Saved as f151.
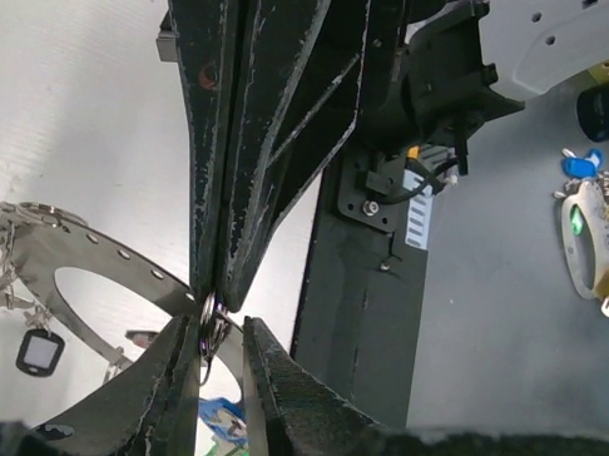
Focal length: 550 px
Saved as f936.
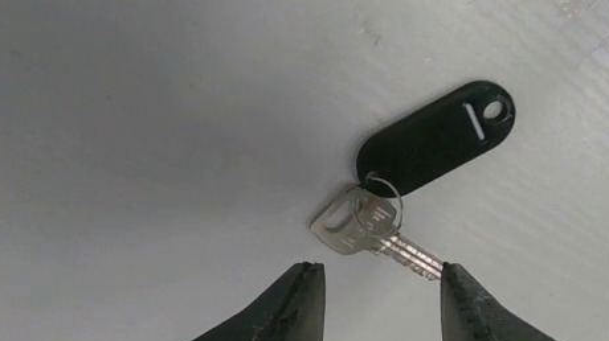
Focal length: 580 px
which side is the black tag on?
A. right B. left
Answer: A.
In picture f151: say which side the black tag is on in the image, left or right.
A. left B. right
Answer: A.
